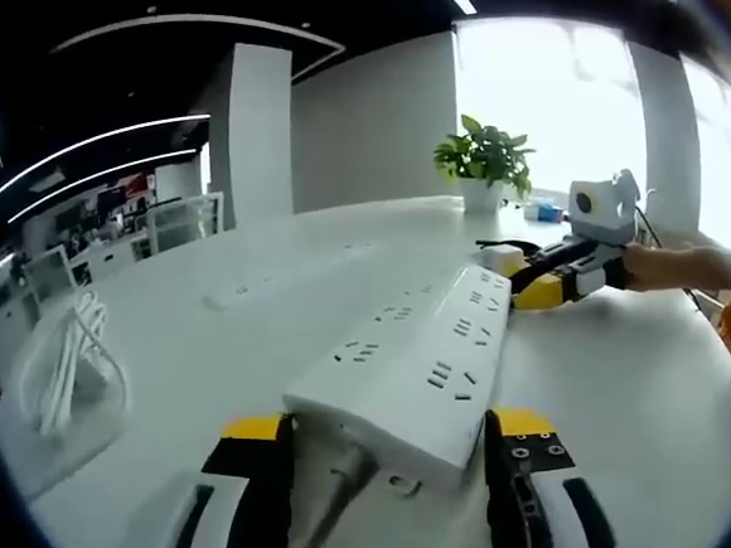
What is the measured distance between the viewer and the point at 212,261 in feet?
1.45

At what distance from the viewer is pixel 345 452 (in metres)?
0.09

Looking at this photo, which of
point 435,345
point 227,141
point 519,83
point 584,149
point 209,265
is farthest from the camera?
point 227,141

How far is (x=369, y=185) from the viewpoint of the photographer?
3051 millimetres

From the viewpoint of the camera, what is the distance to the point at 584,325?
0.18 metres

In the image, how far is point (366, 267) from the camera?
352mm

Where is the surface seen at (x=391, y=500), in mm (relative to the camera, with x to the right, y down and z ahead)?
(9, 92, 79)

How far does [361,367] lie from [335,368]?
0.01 metres

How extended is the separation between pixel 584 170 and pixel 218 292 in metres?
2.40

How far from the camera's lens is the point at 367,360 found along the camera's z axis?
113mm

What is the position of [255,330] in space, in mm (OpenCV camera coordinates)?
(-96, 47, 213)

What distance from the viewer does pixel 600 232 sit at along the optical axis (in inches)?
7.53

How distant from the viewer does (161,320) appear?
0.23 meters

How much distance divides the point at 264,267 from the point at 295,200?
3972 millimetres

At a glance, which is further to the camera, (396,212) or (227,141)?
(227,141)

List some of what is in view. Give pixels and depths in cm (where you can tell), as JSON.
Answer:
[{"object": "long white power strip", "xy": [415, 367], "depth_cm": 11.0}, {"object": "potted plant", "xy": [485, 165], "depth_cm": 77.0}, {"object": "white table", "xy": [648, 391]}]

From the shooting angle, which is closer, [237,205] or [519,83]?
[519,83]

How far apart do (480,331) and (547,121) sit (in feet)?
7.83
